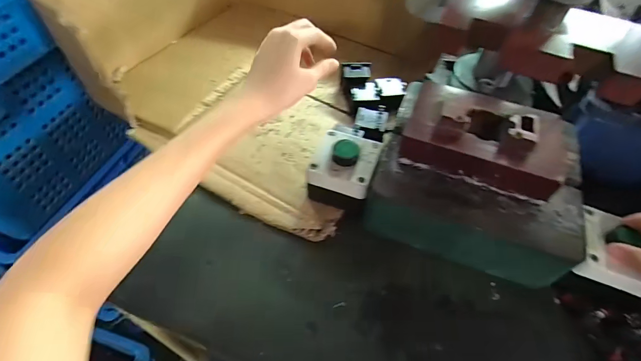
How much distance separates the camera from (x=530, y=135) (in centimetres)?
30.8

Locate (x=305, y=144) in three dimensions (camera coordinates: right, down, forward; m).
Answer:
(-0.019, -0.046, 0.438)

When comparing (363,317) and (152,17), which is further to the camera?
(152,17)

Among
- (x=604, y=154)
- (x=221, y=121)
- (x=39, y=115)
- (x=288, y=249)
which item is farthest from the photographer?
(x=39, y=115)

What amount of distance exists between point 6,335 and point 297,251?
220 millimetres

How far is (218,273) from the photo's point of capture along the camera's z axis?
0.33 m

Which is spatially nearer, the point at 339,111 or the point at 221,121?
the point at 221,121

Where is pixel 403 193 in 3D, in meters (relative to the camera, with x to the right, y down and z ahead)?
(0.081, 0.013, 0.337)

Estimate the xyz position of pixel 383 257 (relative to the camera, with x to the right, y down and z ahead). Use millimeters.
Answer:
(65, 79, 352)

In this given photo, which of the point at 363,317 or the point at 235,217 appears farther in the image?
the point at 235,217

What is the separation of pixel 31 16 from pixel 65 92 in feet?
0.34

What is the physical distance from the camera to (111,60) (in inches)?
18.86

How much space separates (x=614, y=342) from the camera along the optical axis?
30.4 cm

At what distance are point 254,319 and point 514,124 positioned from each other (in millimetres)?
301

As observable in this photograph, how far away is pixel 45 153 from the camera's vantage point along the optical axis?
0.49 meters

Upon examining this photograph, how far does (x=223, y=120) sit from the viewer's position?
304 millimetres

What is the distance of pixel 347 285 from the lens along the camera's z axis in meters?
0.33

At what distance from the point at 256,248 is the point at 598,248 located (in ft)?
1.03

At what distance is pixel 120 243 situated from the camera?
248 mm

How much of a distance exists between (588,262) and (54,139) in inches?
25.94

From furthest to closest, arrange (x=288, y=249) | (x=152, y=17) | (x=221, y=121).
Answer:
(x=152, y=17) → (x=288, y=249) → (x=221, y=121)

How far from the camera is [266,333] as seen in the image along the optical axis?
0.32m

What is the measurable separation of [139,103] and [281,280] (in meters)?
0.30
